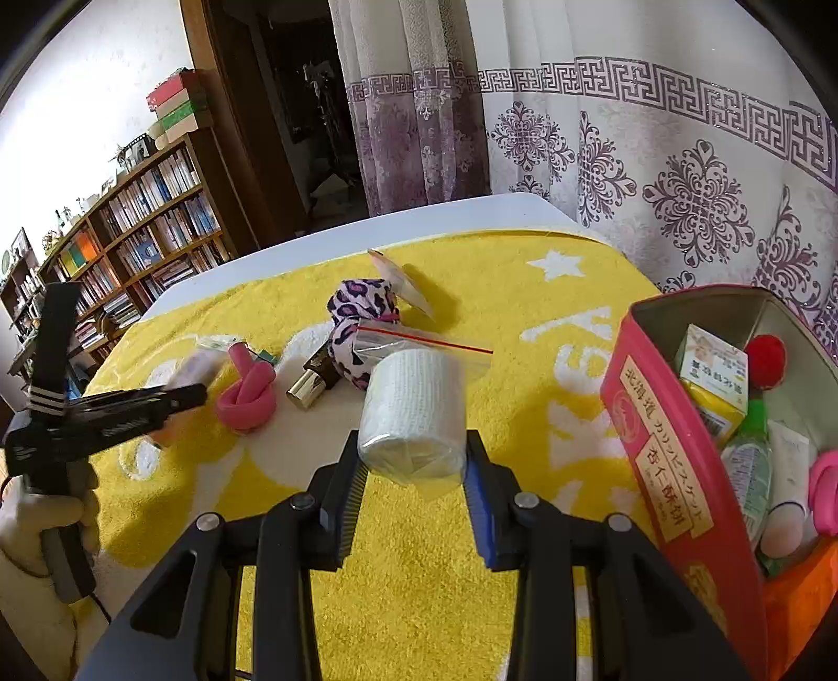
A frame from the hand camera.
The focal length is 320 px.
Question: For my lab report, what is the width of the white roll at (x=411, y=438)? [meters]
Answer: I'd say 0.035 m.

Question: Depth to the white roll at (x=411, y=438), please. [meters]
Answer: About 0.093 m from the camera.

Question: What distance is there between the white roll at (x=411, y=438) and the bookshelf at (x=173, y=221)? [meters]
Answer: Around 1.720 m.

